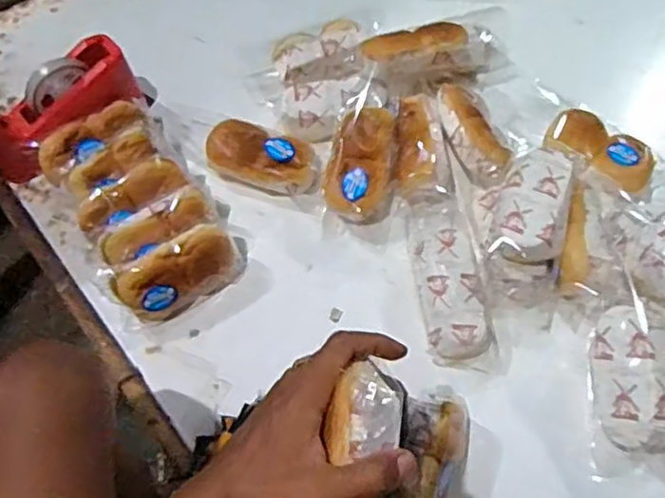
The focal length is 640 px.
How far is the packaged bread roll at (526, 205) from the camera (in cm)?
72.3
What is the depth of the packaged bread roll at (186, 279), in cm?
71.6
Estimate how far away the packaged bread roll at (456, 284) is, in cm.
73.4
